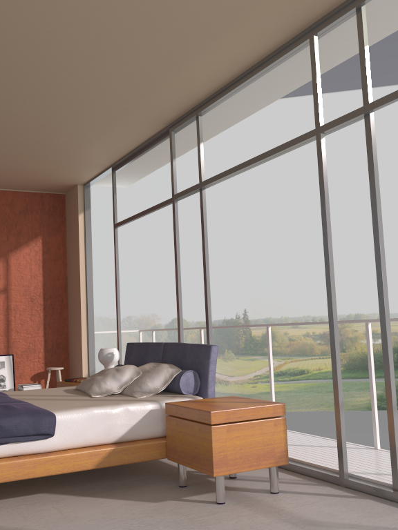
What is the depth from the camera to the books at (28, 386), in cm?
819.9
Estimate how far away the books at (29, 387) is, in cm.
819.1
